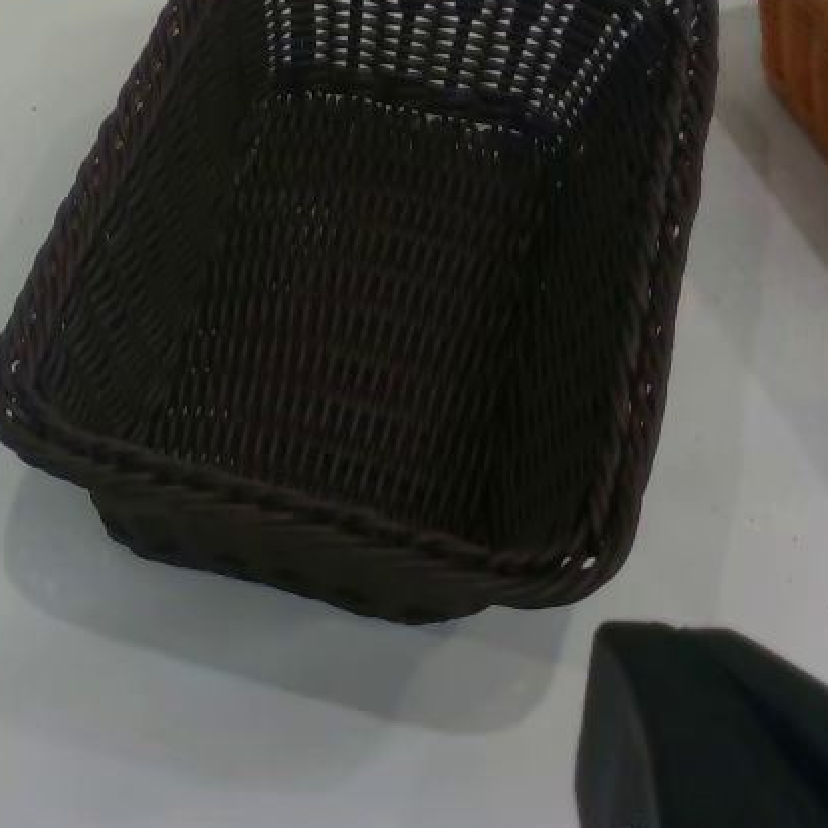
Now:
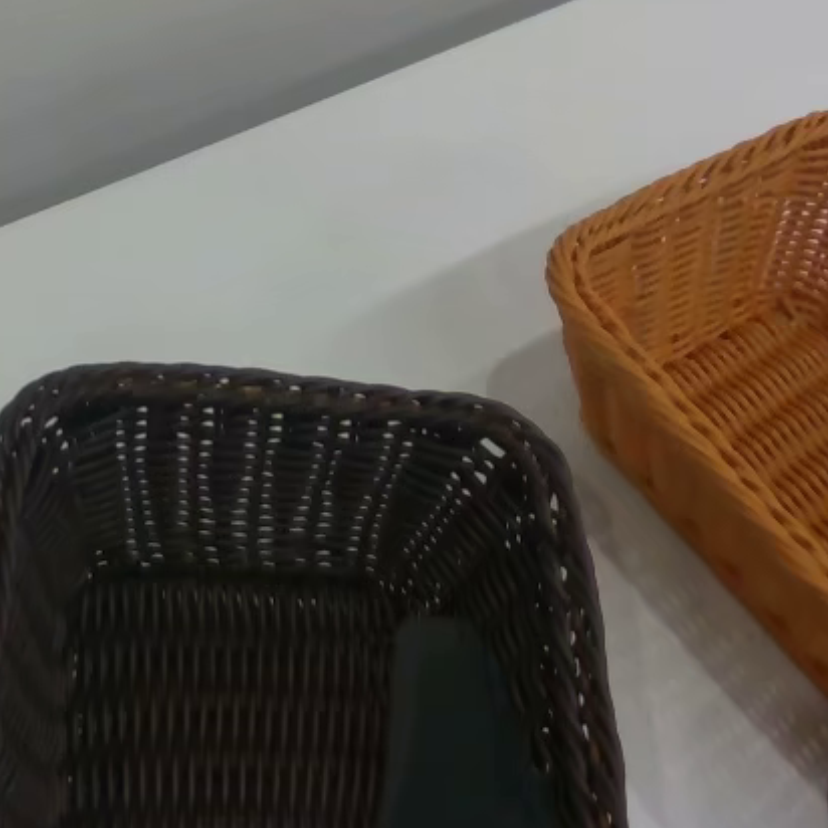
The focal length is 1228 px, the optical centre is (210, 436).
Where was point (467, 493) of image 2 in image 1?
[624, 34]
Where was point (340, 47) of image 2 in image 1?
out of view
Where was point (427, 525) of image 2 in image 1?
[584, 75]
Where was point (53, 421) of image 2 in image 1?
out of view
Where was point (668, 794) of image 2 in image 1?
[751, 341]
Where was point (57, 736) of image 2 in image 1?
[226, 190]
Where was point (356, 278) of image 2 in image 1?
out of view
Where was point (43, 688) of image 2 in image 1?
[223, 139]
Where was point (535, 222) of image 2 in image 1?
out of view
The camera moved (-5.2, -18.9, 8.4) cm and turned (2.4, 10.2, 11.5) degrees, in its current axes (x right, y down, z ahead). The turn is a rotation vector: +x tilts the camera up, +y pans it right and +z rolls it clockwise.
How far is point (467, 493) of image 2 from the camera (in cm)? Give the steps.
In image 1: (624, 34)
Lens distortion: small
Corrected for the turn = (624, 34) rotated by (-2.4, -10.2, -11.5) degrees = (312, 54)
Shift in y = 54 − 493 = -439 px
Pixels from centre = 54 − 436 = -382 px
Depth = (focal length × move down − pixels from centre × move ahead) ÷ shift = (1228 × (-18.9) − (-382) × 8.4) ÷ (-439) = (-23209.2 − (-3208.8)) ÷ (-439) = -20000.4 ÷ (-439) = 45.6 cm
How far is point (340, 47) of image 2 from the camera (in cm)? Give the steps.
In image 1: out of view, so can't triangulate
Estimated depth ≈ 76.2 cm
